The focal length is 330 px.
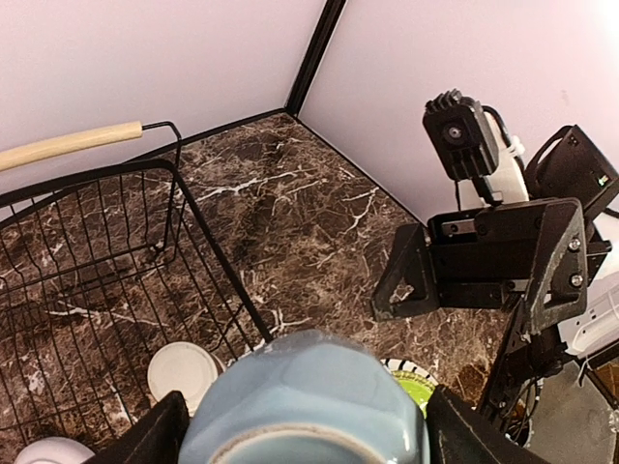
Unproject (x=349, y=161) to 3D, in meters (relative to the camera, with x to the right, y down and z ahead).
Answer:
(0.111, -0.165, 0.752)

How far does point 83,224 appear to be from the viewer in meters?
0.394

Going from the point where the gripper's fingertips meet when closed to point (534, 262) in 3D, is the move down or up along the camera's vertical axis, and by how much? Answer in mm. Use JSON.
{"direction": "up", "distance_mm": 41}

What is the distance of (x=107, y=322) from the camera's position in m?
0.358

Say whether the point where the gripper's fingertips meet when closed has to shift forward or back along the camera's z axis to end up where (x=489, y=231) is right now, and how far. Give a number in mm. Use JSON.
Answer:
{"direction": "forward", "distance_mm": 92}

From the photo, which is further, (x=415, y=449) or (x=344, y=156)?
(x=344, y=156)

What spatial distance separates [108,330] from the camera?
1.158ft

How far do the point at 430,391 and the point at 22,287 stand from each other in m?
0.555

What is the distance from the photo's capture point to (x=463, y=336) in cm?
52.8

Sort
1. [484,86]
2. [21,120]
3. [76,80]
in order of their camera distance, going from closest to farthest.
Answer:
[21,120] < [76,80] < [484,86]

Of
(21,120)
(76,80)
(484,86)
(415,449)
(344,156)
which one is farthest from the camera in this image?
(344,156)

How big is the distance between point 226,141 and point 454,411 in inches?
25.13

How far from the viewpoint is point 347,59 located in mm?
691

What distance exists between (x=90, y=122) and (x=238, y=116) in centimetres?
35.3

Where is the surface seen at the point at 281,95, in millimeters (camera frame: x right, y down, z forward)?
(-49, -345, 781)

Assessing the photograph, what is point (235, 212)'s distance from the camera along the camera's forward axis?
1.760 ft

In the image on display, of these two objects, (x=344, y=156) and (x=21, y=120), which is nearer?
(x=21, y=120)

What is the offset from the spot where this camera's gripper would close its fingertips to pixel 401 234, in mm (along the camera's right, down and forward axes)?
(65, -53, 126)

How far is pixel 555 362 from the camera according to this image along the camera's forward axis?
1.289 feet

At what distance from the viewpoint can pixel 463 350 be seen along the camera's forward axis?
509 mm

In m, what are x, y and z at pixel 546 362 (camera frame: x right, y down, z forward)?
(0.394, 0.208, 0.403)

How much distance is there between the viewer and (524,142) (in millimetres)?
520

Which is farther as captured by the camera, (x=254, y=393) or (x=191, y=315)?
(x=191, y=315)

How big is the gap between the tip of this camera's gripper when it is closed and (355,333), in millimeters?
396

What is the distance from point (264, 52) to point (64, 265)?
1.778ft

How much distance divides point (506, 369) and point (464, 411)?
56.4 cm

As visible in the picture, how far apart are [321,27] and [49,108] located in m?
0.589
